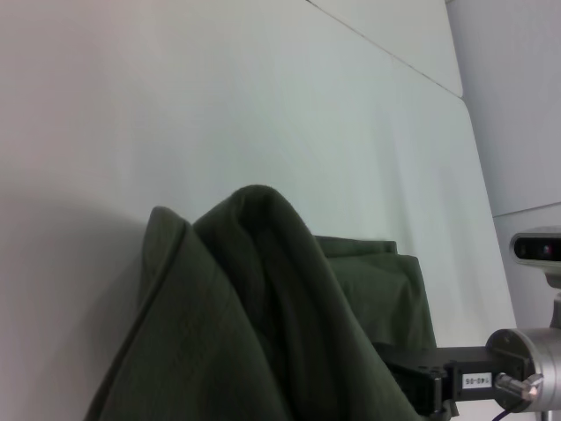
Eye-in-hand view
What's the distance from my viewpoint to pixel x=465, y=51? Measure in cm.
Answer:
approximately 92.7 cm
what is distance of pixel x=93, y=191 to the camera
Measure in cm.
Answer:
approximately 28.4 cm
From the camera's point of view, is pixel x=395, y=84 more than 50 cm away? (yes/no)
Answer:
yes
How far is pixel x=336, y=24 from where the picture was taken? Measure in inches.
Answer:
approximately 22.5 in
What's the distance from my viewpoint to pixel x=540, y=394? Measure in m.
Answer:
approximately 0.377 m
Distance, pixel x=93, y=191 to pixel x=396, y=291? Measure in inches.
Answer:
approximately 12.6 in
